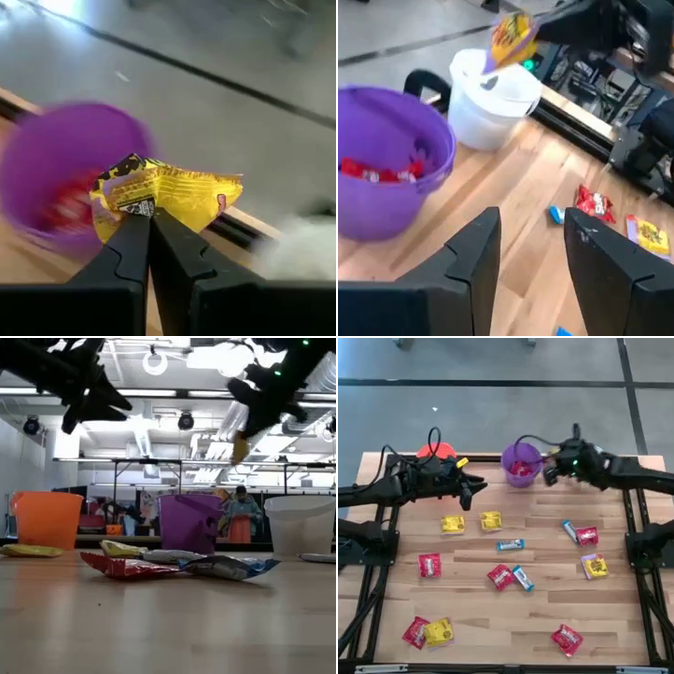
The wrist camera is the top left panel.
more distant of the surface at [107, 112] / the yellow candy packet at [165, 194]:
surface at [107, 112]
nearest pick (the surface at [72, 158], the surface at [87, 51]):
surface at [72, 158]
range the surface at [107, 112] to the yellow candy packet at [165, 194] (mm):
210
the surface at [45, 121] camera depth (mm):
288
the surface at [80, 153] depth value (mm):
341
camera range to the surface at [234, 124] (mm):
1647
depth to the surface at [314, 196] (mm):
1461
